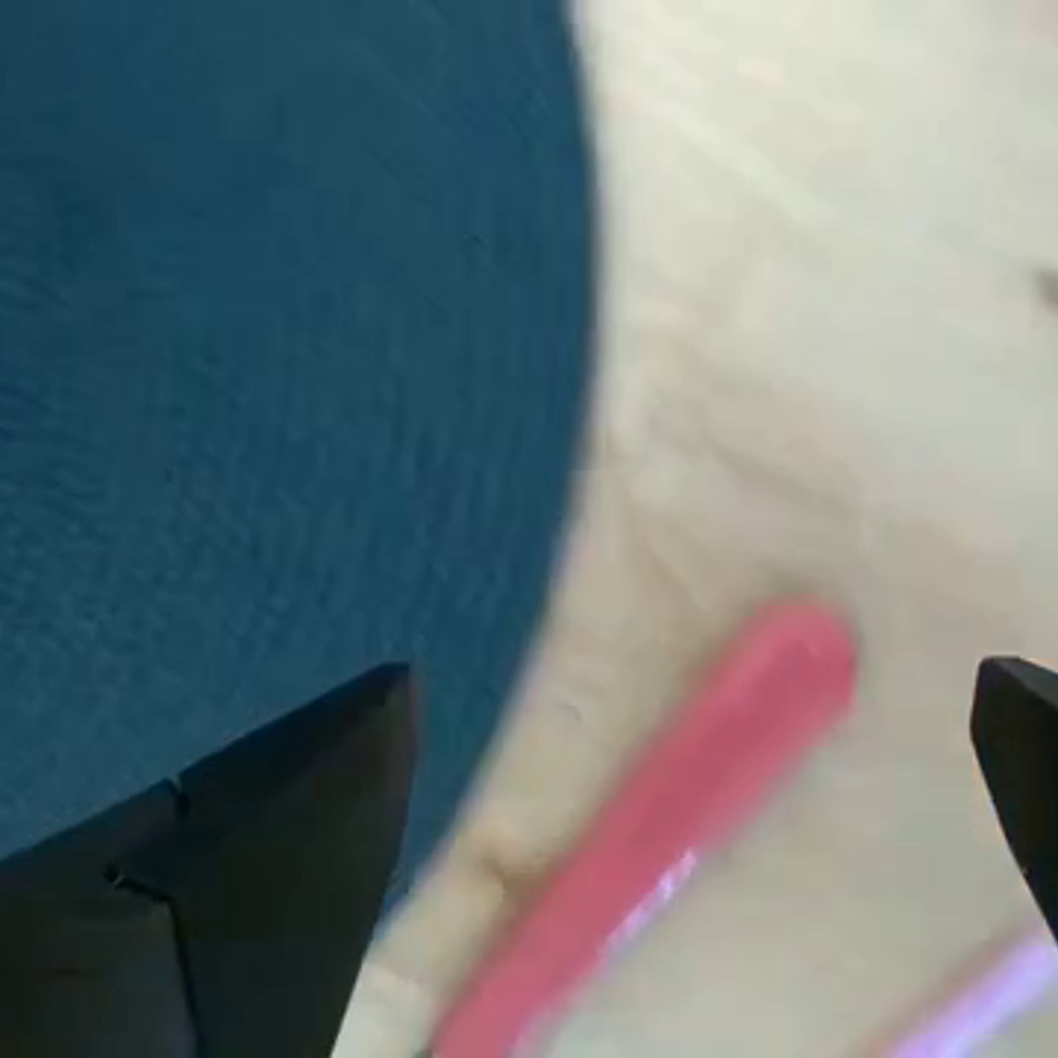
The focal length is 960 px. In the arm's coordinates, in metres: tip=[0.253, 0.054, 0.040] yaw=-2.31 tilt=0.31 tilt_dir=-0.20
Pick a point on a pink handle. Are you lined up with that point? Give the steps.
Pink handle: at (768, 703)
Going straight down, the gripper lands at: (713, 619)
Offset right in the image ≈ 0.009 m
Offset up in the image ≈ -0.013 m
Image right, in the arm's axes = (cos(yaw), sin(yaw)) = (cos(-2.31), sin(-2.31)) = (-0.674, -0.739)
Image up, in the arm's axes = (-sin(yaw), cos(yaw)) = (0.739, -0.674)
Move = offset right × image right + offset up × image up = 0.009 × (-0.674, -0.739) + (-0.013) × (0.739, -0.674) = (-0.016, 0.002) m
Target = tip + move = (0.253, 0.054) + (-0.016, 0.002) = (0.237, 0.056) m
Length of the move = √((-0.016)² + 0.002²) = 0.016 m
Lined up (within 0.02 m)? 0.016 < 0.02, so yes
